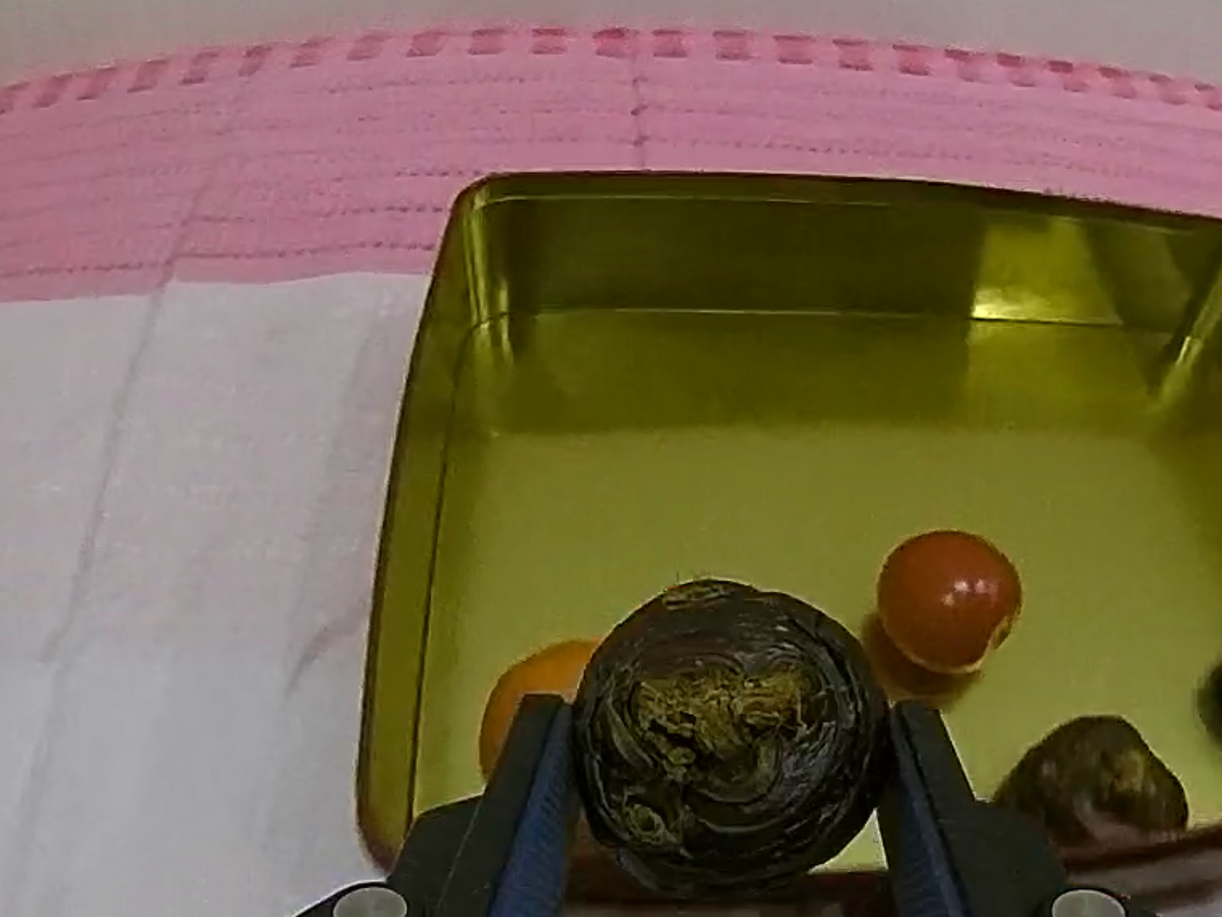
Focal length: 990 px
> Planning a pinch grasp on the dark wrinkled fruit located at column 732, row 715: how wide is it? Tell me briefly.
3.5 cm wide.
